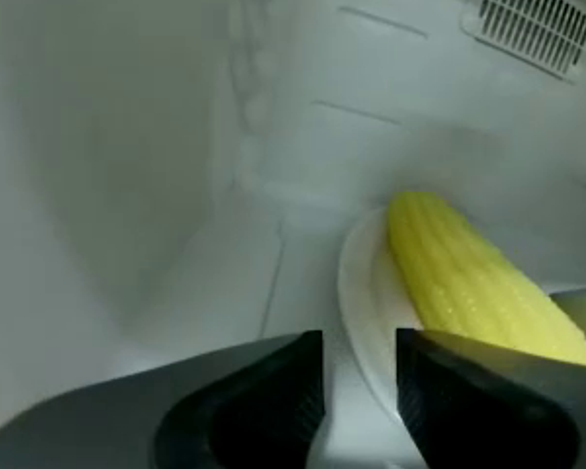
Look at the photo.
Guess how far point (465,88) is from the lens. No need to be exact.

~16 centimeters

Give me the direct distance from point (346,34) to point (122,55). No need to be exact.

~13 centimeters

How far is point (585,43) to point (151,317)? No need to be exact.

~31 centimeters

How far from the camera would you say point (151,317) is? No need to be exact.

~13 centimeters

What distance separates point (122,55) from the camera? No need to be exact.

~7 centimeters

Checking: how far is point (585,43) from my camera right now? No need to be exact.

~11 centimeters

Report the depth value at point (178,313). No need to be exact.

~14 centimeters

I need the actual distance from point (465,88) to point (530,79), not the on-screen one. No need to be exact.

~5 centimeters

